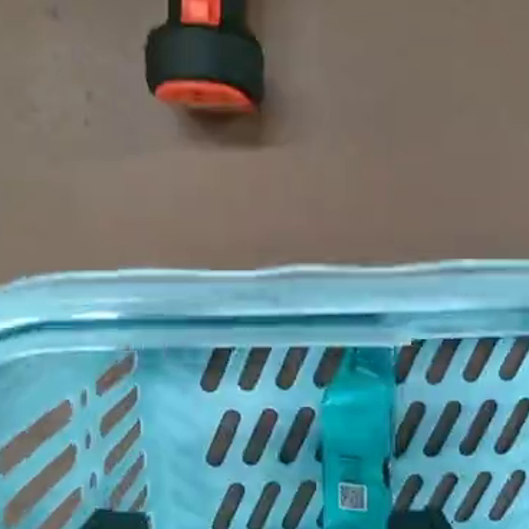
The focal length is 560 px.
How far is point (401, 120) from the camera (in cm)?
29.5
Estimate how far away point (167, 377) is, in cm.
32.0
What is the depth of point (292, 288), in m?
0.136
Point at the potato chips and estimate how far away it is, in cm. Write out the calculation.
Pixel: (355, 454)
Edge pixels: (319, 458), (388, 461)
Span in pixels = sqrt((388 - 319)**2 + (461 - 458)**2) = 69 px
True span ~ 3.6 cm
Distance from the camera = focal length * true span / span in pixels = 560 * 3.6 / 69 = 29.2 cm
